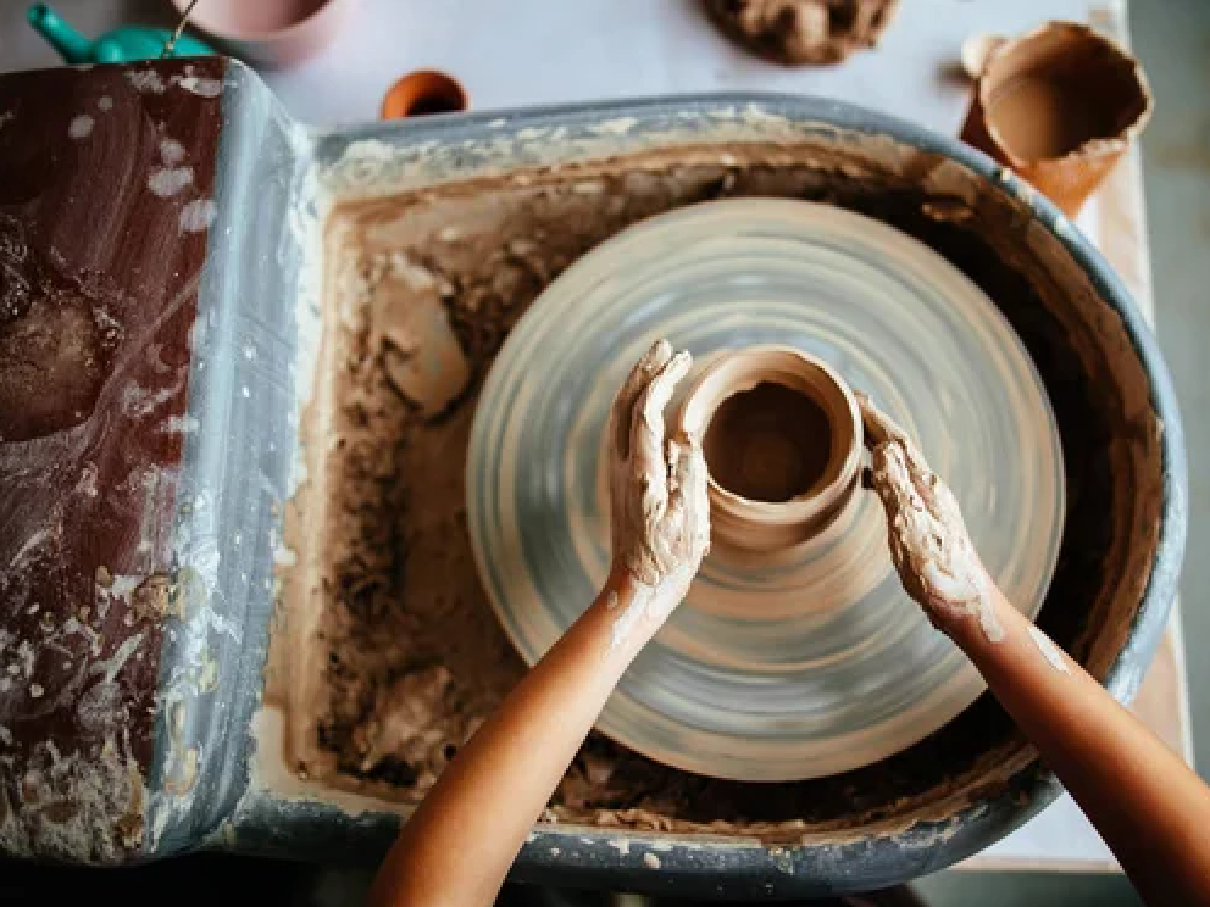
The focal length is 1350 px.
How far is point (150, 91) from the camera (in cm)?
59.8
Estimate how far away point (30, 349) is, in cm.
58.0
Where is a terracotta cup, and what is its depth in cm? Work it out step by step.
Location: (774, 444)
Opposite edges: (759, 347), (789, 544)
Apparent span = sqrt((789 - 759)^2 + (544 - 347)^2) = 199 px
Real span: about 9.5 cm
Depth = focal length * real span / apparent span = 1350 * 9.5 / 199 = 64.4 cm
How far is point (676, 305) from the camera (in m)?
0.69
